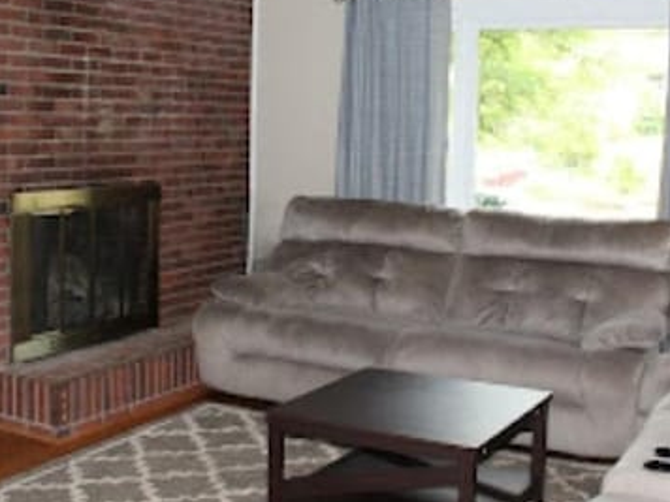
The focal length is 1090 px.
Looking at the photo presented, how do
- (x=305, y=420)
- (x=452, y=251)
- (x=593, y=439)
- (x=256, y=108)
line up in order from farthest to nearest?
(x=256, y=108) → (x=452, y=251) → (x=593, y=439) → (x=305, y=420)

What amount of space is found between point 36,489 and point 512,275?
2265 millimetres

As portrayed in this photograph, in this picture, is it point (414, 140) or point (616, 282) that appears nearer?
point (616, 282)

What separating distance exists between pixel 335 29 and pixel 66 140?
1845mm

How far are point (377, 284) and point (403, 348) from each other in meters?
0.65

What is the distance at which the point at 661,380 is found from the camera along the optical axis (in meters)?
4.14

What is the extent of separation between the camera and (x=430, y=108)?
564 centimetres

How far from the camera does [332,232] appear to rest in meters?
5.34

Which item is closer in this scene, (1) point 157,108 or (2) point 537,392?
(2) point 537,392

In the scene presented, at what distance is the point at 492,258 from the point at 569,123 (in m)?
0.95

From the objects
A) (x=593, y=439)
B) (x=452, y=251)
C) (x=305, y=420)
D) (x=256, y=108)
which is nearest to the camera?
(x=305, y=420)

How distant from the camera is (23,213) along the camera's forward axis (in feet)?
14.9

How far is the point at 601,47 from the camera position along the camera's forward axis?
211 inches

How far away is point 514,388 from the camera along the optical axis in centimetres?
395

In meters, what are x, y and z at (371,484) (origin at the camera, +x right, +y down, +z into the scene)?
(0.11, 0.71, 3.32)

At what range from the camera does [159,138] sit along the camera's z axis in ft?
17.6

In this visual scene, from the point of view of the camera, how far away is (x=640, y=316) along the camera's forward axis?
176 inches

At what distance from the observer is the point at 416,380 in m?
3.94

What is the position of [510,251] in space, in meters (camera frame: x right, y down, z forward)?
(0.80, 0.00, 4.95)

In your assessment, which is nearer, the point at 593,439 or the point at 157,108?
the point at 593,439

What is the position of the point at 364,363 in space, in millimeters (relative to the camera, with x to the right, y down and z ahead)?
(122, 473, 4586)

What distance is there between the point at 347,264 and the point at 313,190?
100cm

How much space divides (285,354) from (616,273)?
4.82 feet
